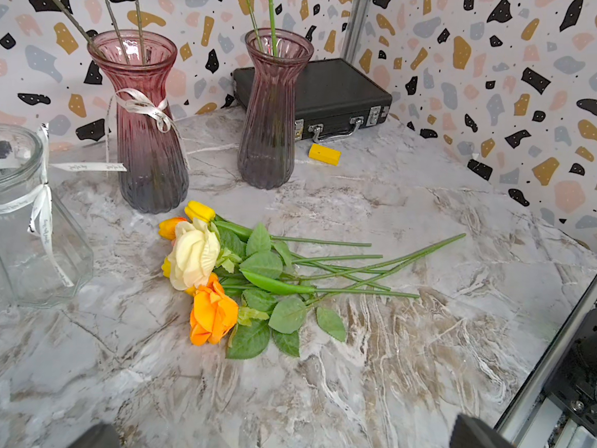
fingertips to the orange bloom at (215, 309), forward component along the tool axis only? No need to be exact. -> approx. 26 cm
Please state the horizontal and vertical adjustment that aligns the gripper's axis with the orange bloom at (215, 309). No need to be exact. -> 8 cm to the left, then 16 cm down
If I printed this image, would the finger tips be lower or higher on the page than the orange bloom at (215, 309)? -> lower
